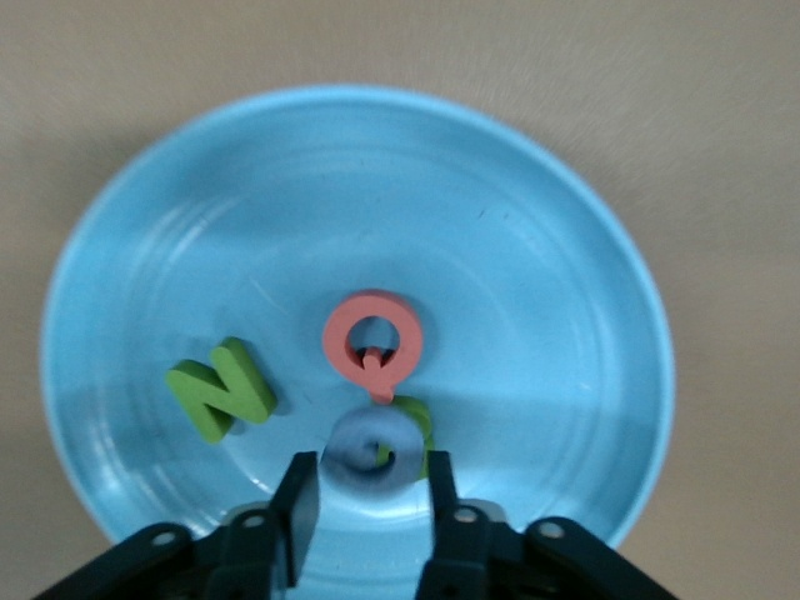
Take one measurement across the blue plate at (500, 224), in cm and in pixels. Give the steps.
True size ≈ 18.4 cm
Opposite edges: (46, 312), (665, 319)
Size in pixels = √((665 - 46)² + (319 - 312)²) = 619 px
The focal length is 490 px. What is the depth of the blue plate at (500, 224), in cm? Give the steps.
Distance = focal length × true size / size in pixels = 490 × 18.4 / 619 = 14.6 cm
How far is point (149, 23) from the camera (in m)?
0.142
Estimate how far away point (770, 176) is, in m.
0.146
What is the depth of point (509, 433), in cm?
16.5
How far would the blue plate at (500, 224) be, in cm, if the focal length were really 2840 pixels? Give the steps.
Distance = focal length × true size / size in pixels = 2840 × 18.4 / 619 = 84.4 cm
